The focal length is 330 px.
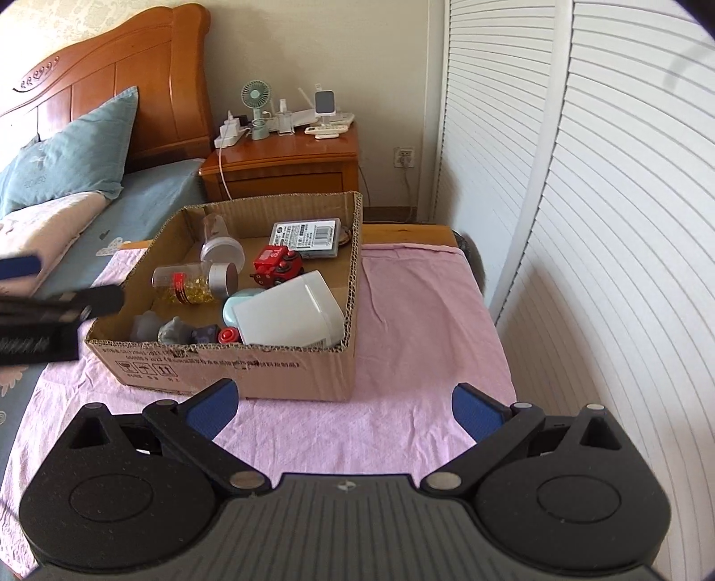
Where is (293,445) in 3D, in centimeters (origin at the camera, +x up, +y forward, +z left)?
(-11.4, 25.5, 4.3)

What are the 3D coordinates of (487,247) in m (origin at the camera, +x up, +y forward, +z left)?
(0.157, 0.823, -0.376)

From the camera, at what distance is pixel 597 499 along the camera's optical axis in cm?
4.1

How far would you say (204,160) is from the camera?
959 mm

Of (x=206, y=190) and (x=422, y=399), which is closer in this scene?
(x=422, y=399)

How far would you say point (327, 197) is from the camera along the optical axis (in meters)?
0.40

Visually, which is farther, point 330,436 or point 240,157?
point 240,157

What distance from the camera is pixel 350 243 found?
41.1 centimetres

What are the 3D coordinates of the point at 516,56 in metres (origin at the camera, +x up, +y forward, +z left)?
(0.512, 0.471, -0.350)

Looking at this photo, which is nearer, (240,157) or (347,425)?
(347,425)

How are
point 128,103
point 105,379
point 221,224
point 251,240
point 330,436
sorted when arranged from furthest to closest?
point 128,103, point 251,240, point 221,224, point 105,379, point 330,436

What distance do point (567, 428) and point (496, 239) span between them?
782mm

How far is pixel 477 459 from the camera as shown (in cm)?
6.2

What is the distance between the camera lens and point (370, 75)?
100.2 centimetres

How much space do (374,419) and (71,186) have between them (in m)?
1.12

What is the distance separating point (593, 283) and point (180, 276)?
0.51m

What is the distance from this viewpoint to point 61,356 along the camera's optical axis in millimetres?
97

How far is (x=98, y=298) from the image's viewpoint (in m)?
0.14

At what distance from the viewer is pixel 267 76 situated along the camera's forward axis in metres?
0.98

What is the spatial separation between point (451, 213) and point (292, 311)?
1.01 m

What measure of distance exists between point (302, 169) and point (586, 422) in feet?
3.05

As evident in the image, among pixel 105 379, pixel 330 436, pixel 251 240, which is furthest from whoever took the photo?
pixel 251 240

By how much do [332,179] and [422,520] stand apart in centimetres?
95.3
